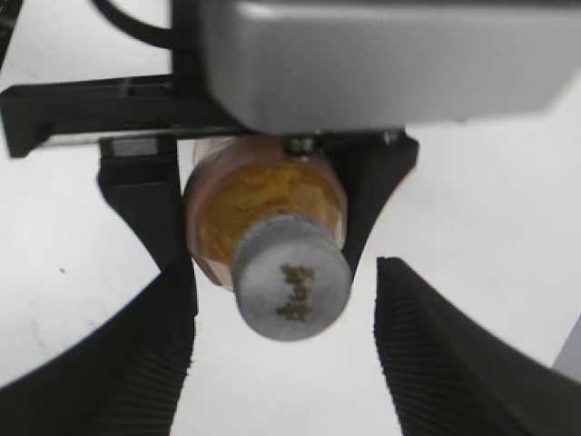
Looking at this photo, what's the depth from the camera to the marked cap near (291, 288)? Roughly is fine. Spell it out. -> eleven centimetres
